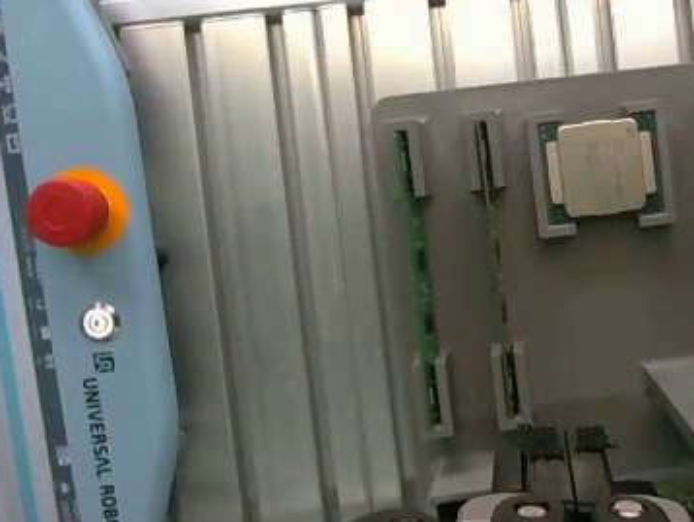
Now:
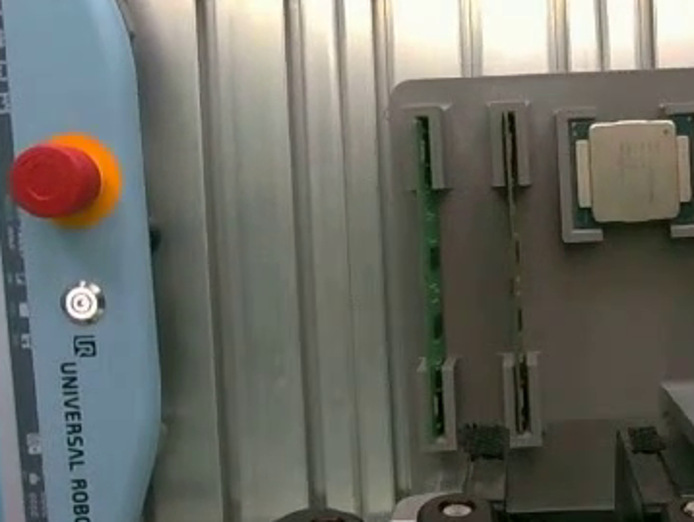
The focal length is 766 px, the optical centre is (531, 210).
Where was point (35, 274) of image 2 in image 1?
[54, 299]
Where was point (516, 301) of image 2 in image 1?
[501, 295]
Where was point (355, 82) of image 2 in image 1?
[338, 102]
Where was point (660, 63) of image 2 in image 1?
[621, 64]
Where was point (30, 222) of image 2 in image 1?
[46, 251]
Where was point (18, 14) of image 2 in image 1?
[22, 61]
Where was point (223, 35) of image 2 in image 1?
[213, 67]
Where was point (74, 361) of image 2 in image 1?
[95, 377]
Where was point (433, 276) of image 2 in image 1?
[421, 277]
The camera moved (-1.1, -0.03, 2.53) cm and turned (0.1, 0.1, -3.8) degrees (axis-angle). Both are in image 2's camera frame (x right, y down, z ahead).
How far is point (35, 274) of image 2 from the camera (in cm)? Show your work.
Match in image 1: (54, 299)
Lens distortion: small
Corrected for the turn = (54, 299) rotated by (-0.1, -0.1, 3.8) degrees = (47, 269)
Disparity in x = 47 - 35 = 12 px
Pixels from centre = 47 - 531 = -484 px
Depth = (focal length * move right - pixels from centre * move ahead) / disparity = (766 * (-1.1) - (-484) * 2.53) / 12 = (-842.6 - (-1224.52)) / 12 = 381.92 / 12 = 31.8 cm
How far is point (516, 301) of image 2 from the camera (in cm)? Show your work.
Match in image 1: (501, 295)
Lens distortion: small
Corrected for the turn = (501, 295) rotated by (-0.1, -0.1, 3.8) degrees = (494, 294)
Disparity in x = 494 - 516 = -22 px
Pixels from centre = 494 - 531 = -37 px
Depth = (focal length * move right - pixels from centre * move ahead) / disparity = (766 * (-1.1) - (-37) * 2.53) / (-22) = (-842.6 - (-93.61)) / (-22) = -748.99 / (-22) = 34.0 cm
